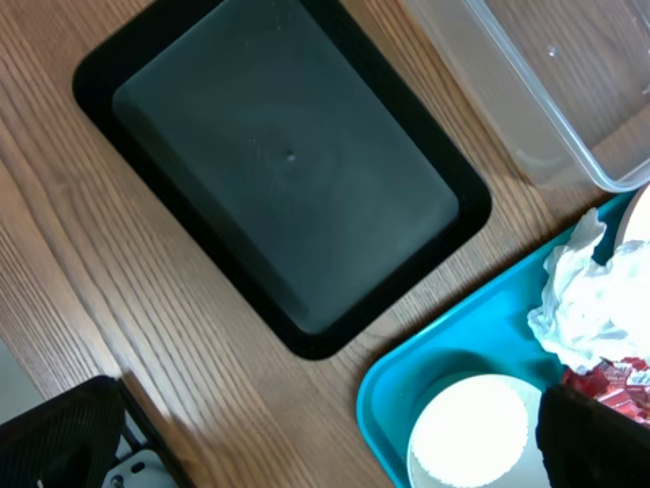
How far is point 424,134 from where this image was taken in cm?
35.1

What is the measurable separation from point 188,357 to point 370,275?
0.158 m

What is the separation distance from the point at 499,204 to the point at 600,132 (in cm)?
10.6

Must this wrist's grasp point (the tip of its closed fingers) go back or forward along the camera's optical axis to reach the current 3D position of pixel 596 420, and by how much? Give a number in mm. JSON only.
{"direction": "back", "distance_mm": 20}

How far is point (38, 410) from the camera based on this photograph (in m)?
0.075

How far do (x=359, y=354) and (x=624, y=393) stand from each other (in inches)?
8.15

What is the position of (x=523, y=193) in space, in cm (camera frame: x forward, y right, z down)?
(35.9, 16.4, -4.2)

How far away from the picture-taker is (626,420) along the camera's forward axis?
7.4 centimetres

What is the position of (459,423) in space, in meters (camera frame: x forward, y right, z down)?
(0.349, 0.108, 0.144)

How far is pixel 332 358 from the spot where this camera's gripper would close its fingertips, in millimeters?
267

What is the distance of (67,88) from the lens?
1.120 feet

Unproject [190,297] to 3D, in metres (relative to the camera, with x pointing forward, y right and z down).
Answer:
(0.349, -0.106, 0.042)

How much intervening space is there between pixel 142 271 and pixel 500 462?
12.87 inches

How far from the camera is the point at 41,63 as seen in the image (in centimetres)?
34.0

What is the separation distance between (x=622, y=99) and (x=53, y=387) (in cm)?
51.7

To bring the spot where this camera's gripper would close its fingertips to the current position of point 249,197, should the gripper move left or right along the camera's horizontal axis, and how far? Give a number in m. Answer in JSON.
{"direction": "left", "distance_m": 0.060}

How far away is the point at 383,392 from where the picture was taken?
0.357m

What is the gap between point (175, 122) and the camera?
345 millimetres

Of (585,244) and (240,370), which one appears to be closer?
(585,244)

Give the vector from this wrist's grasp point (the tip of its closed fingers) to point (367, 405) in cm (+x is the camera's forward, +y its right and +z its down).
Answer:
(26.1, 3.4, 9.7)

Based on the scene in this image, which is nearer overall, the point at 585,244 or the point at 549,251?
the point at 585,244

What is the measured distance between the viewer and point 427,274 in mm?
349

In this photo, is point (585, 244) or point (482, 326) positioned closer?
point (585, 244)

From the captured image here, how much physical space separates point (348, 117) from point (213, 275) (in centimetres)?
16.5

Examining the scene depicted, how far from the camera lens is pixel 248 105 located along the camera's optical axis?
1.140 ft
